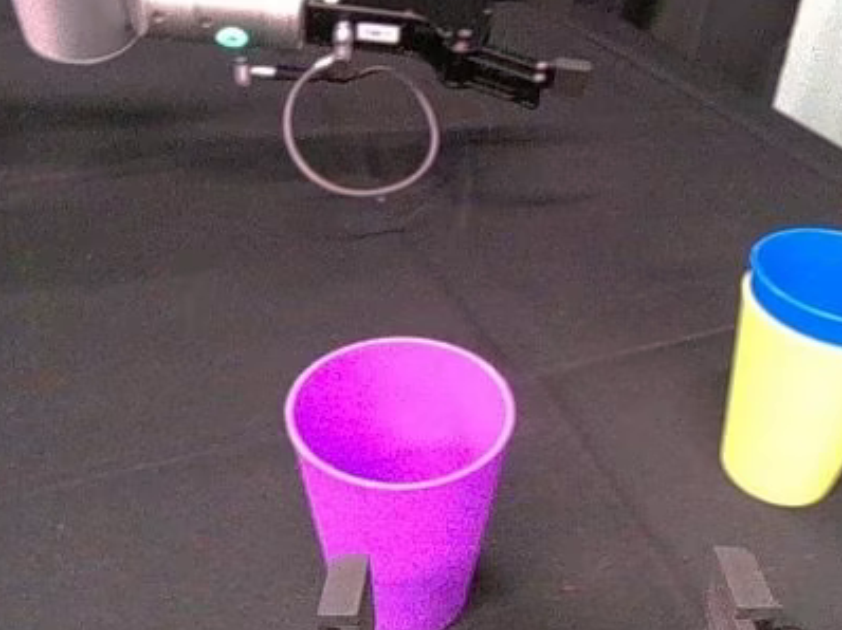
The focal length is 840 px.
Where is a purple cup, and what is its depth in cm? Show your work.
Pixel: (398, 421)
Edges: (379, 339), (458, 615)
Size in pixels = sqrt((458 - 379)^2 + (615 - 339)^2) = 287 px
Actual size: about 9.2 cm
Distance from the camera = focal length * actual size / size in pixels = 840 * 9.2 / 287 = 26.9 cm
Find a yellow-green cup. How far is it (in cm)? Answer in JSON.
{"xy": [798, 394], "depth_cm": 28.8}
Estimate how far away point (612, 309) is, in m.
0.429
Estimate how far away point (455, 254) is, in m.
0.462
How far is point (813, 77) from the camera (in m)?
1.010
